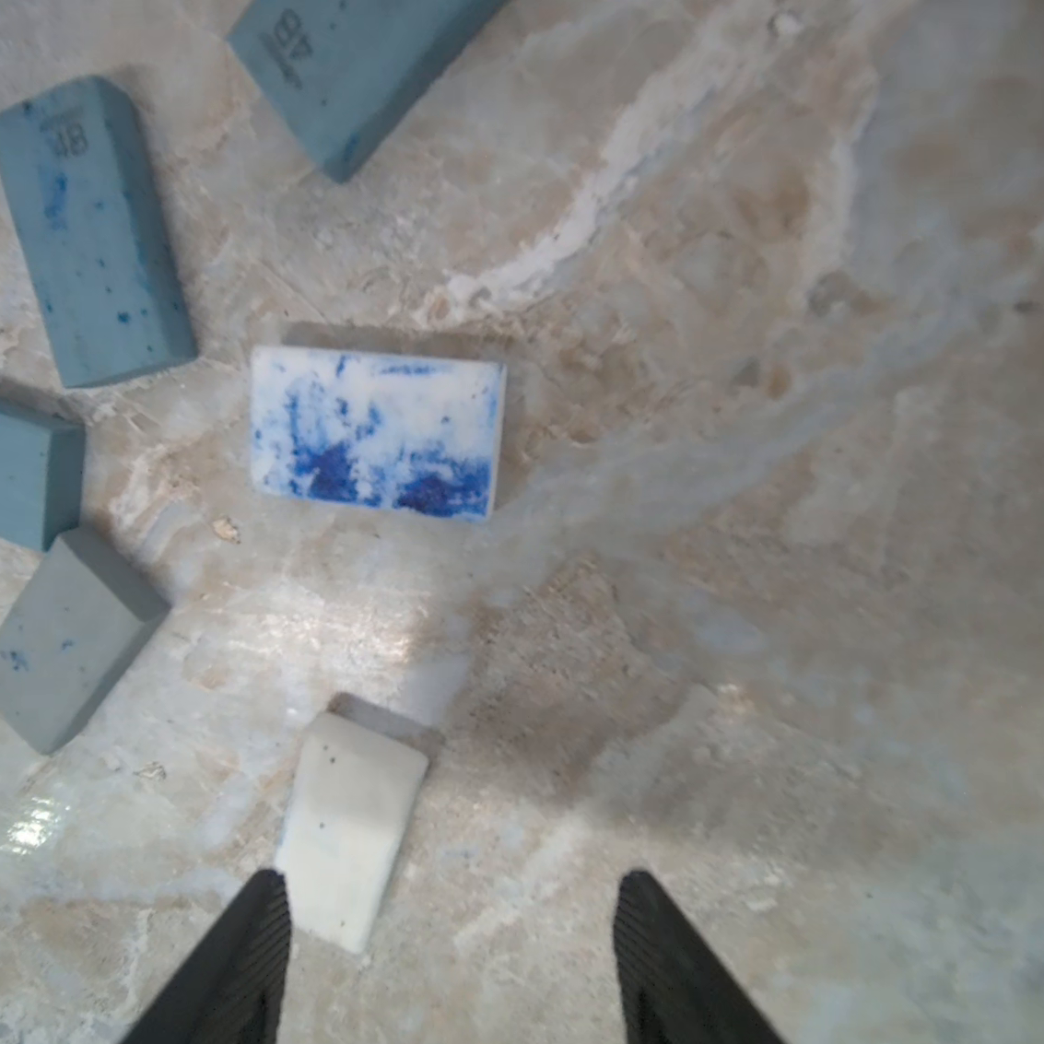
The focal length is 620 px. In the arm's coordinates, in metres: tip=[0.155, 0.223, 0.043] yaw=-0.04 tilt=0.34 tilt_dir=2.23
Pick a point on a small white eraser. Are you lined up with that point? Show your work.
Small white eraser: pixel (358, 777)
Where the gripper would land: (498, 783)
Offset right in the picture ≈ -0.026 m
Offset up in the picture ≈ 0.003 m
Picture right, in the arm's axes = (cos(yaw), sin(yaw)) = (cos(-0.04), sin(-0.04)) = (0.999, -0.040)
Picture up, in the arm's axes = (-sin(yaw), cos(yaw)) = (0.040, 0.999)
Move = offset right · picture right + offset up · picture up = -0.026 · (0.999, -0.040) + 0.003 · (0.040, 0.999) = (-0.026, 0.004) m
Goal = tip + move = (0.155, 0.223) + (-0.026, 0.004) = (0.129, 0.227) m
Length of the move = √((-0.026)² + 0.004²) = 0.026 m
Lined up (within 0.02 m)? 0.026 ≥ 0.02, so no
